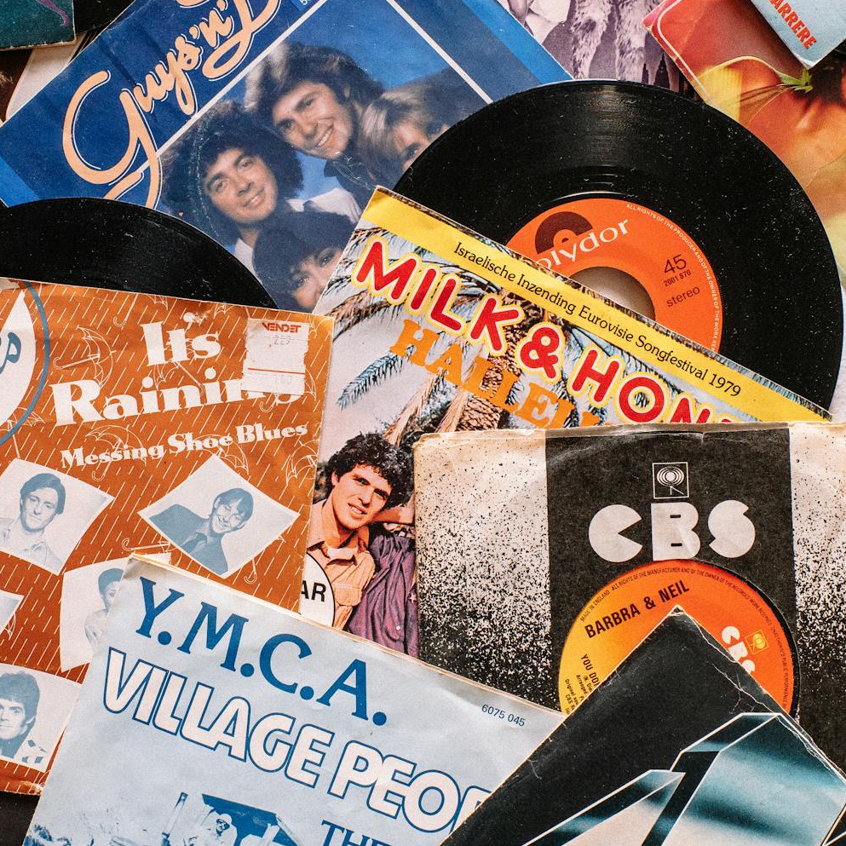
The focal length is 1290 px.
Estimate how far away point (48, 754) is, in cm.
48.0
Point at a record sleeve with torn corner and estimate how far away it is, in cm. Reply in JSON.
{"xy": [704, 554], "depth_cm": 47.6}
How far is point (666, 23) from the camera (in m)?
0.510
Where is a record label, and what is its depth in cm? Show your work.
Pixel: (657, 602)
Edge pixels: (571, 630), (780, 623)
Size in pixels = sqrt((780 - 571)^2 + (630 - 623)^2) = 209 px
Real size: about 7.7 cm
Depth = focal length * real size / size in pixels = 1290 * 7.7 / 209 = 47.5 cm
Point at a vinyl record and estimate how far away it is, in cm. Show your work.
Pixel: (651, 219)
Edge pixels: (462, 123), (840, 312)
Size in pixels = sqrt((840 - 462)^2 + (312 - 123)^2) = 423 px
Real size: about 16.2 cm
Depth = focal length * real size / size in pixels = 1290 * 16.2 / 423 = 49.4 cm
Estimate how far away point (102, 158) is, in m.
0.505
